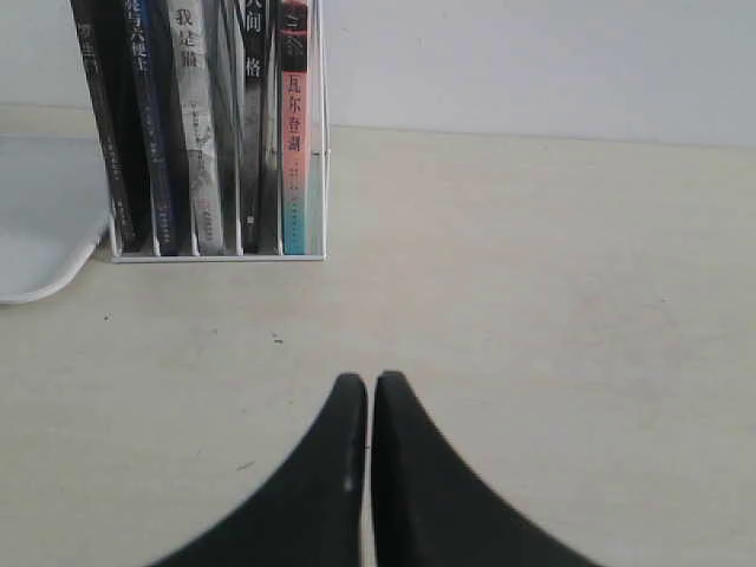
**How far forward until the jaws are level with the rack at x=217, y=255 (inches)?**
12.9 in ahead.

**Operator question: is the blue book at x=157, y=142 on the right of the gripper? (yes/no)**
no

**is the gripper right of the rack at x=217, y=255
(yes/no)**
yes

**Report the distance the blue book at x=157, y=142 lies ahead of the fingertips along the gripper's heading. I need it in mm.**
Close to 303 mm.

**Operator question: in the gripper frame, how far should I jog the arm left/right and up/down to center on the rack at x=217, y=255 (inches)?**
The gripper should go 4.7 in left and 3.3 in down.

